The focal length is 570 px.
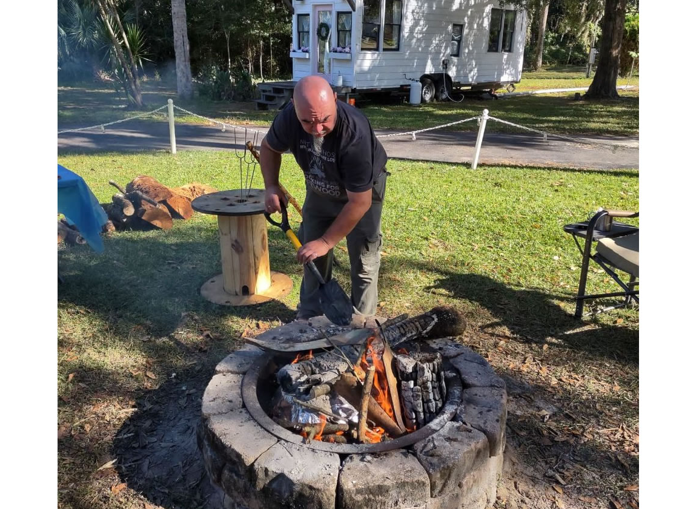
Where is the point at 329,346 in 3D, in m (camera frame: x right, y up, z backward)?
(-0.05, -0.47, -2.93)

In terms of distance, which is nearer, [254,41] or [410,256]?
[410,256]

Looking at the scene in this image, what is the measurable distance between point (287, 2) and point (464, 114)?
6.31 meters

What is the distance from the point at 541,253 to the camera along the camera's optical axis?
567 cm

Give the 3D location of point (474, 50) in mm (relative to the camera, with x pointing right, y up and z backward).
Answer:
(4443, 6714, -18510)

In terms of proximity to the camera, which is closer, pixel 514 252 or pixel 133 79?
pixel 514 252

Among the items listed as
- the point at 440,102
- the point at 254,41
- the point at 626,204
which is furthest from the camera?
the point at 254,41

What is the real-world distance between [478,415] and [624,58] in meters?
29.2

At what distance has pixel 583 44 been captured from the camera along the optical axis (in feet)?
110

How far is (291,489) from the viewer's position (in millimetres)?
2242

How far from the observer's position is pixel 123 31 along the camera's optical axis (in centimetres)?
1475

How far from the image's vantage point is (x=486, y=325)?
14.2 feet

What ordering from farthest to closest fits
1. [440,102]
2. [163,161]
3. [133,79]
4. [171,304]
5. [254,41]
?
[254,41], [440,102], [133,79], [163,161], [171,304]

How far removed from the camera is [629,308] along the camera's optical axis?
4577 mm

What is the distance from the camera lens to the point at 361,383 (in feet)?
8.96

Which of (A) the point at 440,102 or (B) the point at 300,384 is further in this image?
(A) the point at 440,102

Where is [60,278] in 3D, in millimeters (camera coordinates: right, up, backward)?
(-2371, -200, -4927)

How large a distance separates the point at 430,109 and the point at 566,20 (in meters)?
16.0

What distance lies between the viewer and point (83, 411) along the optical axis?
10.9ft

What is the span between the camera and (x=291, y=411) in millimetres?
2656

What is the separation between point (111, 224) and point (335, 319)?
3.85m

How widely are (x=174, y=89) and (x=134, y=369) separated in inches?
746

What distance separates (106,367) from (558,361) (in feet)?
9.88
